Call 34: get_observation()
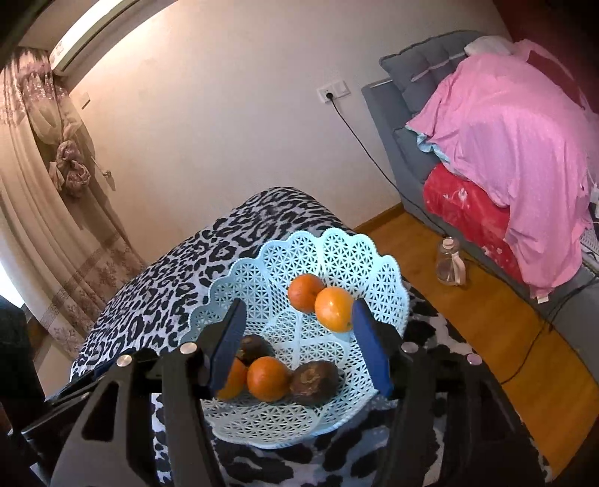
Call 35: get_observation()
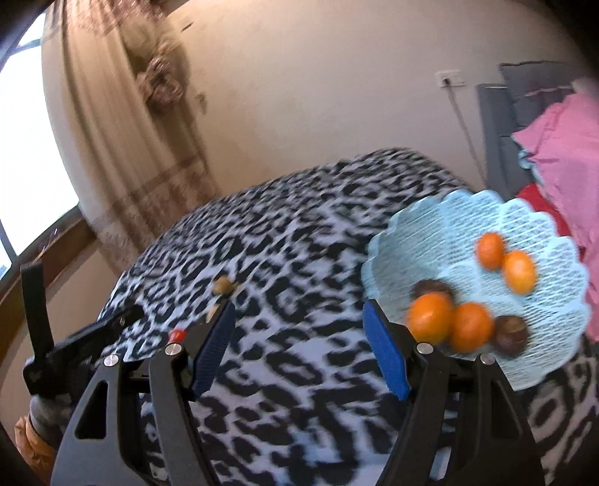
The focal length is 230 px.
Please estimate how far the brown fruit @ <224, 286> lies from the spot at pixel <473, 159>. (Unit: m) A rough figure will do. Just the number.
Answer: 1.5
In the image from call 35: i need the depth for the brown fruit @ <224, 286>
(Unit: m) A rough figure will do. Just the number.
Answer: 0.3
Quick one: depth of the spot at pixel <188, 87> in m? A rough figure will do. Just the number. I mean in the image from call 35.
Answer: 1.0
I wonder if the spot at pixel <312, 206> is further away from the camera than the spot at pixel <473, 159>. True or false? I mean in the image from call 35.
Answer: False
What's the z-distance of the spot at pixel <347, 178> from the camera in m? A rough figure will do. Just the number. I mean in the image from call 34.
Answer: 1.3
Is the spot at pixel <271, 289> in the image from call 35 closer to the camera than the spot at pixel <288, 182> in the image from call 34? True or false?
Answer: True
